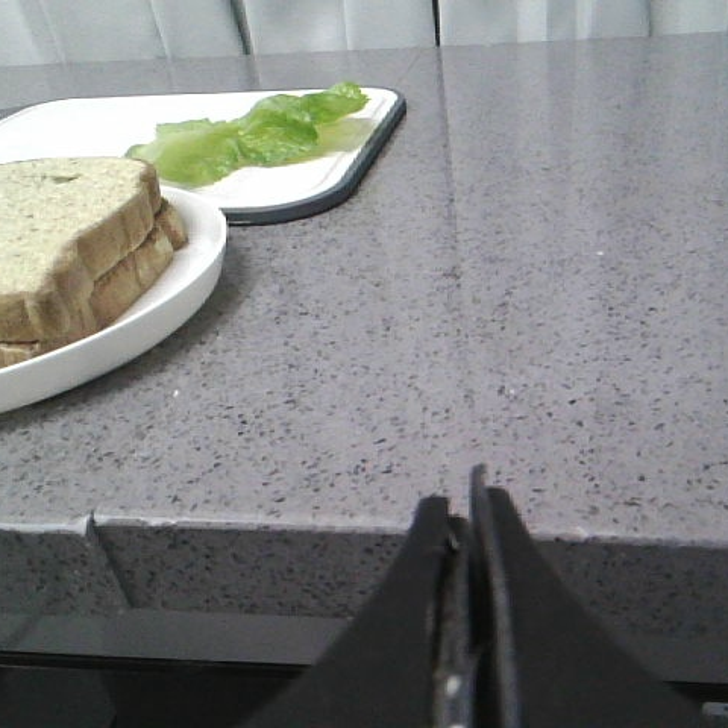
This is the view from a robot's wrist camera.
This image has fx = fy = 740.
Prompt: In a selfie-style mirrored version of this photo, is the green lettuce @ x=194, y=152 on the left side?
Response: No

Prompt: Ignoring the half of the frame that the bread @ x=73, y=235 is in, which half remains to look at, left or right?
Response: Right

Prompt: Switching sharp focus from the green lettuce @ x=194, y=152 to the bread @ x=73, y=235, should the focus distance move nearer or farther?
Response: Nearer

